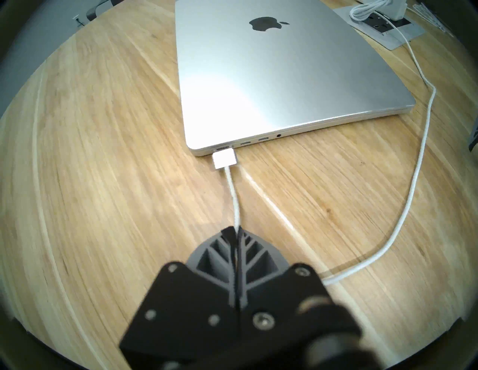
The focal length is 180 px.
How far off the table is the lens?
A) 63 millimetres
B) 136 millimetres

B)

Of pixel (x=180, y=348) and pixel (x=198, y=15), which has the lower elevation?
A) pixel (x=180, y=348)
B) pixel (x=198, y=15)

B)

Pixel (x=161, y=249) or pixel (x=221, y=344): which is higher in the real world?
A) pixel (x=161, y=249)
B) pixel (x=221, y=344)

B)

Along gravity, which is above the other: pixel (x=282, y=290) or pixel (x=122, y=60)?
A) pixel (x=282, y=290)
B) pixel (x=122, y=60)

A)

